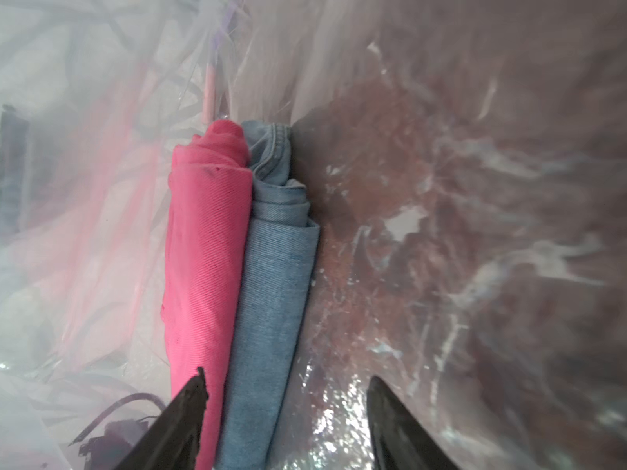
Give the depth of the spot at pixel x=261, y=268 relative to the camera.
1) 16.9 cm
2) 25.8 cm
1

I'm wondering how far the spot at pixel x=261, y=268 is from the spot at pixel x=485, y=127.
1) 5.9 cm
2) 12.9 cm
2

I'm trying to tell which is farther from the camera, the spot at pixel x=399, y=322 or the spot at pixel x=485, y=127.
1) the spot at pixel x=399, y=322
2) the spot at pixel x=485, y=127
1

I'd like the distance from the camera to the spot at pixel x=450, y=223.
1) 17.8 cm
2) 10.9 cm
2

